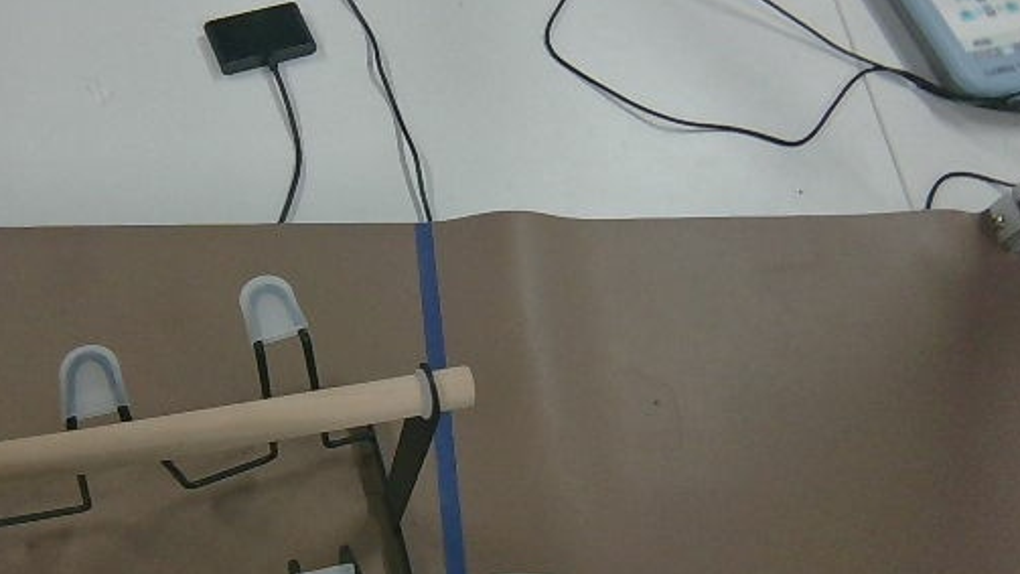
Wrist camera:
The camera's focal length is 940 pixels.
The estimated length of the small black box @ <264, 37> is 7.1cm.
